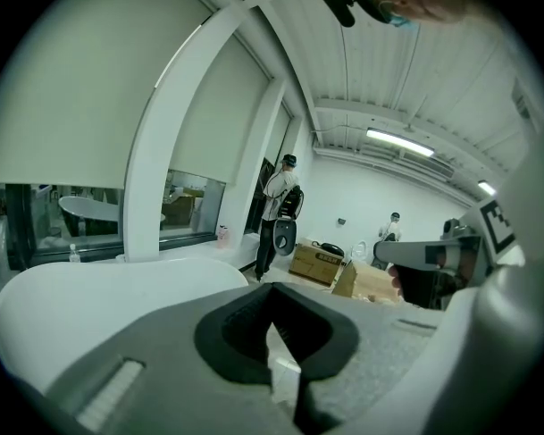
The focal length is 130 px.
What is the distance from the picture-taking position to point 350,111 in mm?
1512

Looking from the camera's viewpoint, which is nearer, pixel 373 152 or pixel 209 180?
pixel 209 180

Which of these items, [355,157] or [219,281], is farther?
[355,157]

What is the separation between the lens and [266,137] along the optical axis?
1.320 m

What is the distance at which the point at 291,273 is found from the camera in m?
2.113

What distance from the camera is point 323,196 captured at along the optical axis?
3.276 metres

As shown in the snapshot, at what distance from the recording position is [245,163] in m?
1.379

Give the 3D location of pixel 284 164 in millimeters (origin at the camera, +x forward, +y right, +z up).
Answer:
(1646, 159, 674)

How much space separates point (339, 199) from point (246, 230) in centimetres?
243.9

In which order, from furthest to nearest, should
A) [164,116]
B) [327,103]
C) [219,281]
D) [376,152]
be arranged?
[376,152] > [327,103] > [219,281] > [164,116]

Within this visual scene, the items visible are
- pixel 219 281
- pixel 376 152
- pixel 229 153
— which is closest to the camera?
pixel 219 281

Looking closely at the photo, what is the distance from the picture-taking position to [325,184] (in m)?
3.243

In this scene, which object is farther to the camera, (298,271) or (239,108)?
(298,271)

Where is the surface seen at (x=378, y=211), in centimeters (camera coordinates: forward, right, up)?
(285.4, 266.0, 16.4)

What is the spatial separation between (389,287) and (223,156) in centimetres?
210.0

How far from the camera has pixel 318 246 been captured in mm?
2111

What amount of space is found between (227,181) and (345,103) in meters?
2.079

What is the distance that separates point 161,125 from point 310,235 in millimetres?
3447

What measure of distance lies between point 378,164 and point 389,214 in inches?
50.95

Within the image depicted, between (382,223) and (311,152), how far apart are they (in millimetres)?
2517

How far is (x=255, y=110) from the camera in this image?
1.268 m

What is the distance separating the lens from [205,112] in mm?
827

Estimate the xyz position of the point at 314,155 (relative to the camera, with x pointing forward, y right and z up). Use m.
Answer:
(3.271, 1.123, 1.625)
